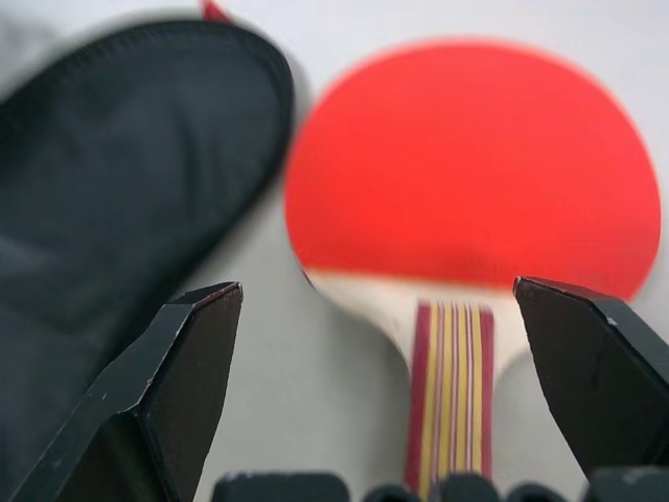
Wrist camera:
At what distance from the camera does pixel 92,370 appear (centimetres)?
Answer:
I'd estimate 15.5 cm.
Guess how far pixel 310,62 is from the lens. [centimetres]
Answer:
I'd say 23.9 cm.
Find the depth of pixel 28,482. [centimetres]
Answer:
Roughly 4.8 cm from the viewpoint.
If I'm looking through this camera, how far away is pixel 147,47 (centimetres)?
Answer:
Its depth is about 24.3 cm.
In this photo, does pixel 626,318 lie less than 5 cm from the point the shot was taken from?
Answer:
No.
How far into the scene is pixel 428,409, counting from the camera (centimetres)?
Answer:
Approximately 12.6 cm.
